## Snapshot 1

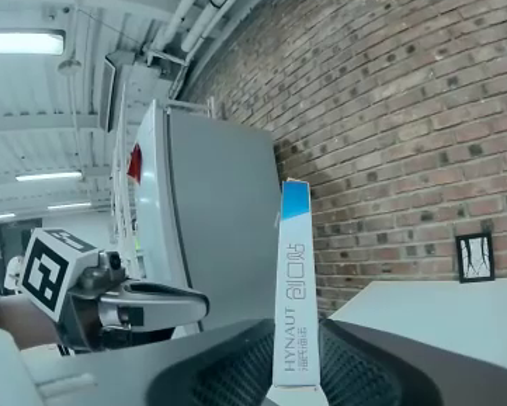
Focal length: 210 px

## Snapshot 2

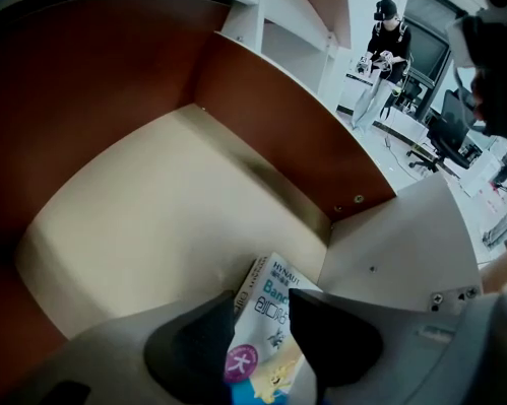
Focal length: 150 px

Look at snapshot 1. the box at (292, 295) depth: 4.3 inches
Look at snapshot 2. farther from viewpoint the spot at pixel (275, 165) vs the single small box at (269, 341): the spot at pixel (275, 165)
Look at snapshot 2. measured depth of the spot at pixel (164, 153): 5.8 inches
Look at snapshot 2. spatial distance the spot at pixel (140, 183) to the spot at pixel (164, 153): 1.7 inches
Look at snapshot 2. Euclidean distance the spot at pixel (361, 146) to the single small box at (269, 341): 7.8 inches
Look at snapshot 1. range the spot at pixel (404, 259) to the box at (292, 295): 28.8 inches
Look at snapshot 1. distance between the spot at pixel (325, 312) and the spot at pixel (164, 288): 36.0 inches
